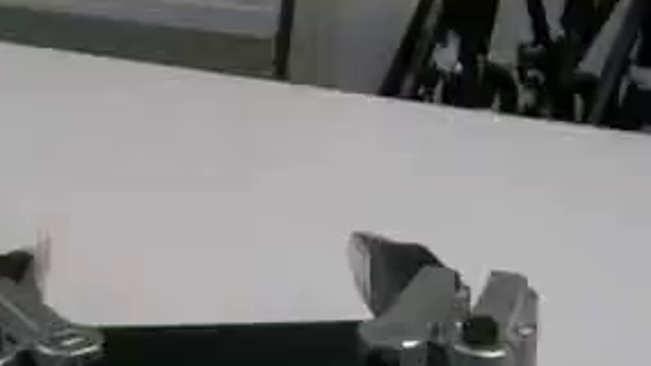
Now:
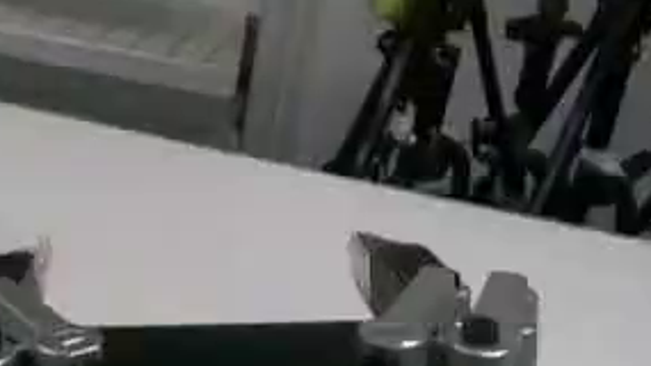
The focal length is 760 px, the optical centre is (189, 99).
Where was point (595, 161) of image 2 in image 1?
[646, 79]
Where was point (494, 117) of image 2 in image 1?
[540, 41]
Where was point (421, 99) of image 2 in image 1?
[464, 29]
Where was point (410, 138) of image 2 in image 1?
[455, 67]
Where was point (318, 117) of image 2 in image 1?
[361, 52]
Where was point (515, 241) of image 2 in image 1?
[577, 155]
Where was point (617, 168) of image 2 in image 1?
out of view
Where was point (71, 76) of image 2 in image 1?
[109, 30]
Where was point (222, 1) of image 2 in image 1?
out of view
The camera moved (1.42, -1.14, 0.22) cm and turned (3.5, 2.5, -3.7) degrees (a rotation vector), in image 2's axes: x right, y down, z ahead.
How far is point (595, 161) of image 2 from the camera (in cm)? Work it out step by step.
Same point in image 1: (646, 79)
Lens distortion: small
Corrected for the turn = (646, 79) rotated by (-3.5, -2.5, 3.7) degrees = (601, 153)
Shift in y = 153 - 161 = -8 px, too small to triangulate
Estimated depth ≈ 112.9 cm
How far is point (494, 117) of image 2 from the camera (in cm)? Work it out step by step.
Same point in image 1: (540, 41)
Lens distortion: small
Corrected for the turn = (540, 41) rotated by (-3.5, -2.5, 3.7) degrees = (501, 109)
Shift in y = 109 - 117 = -8 px, too small to triangulate
Estimated depth ≈ 112.6 cm
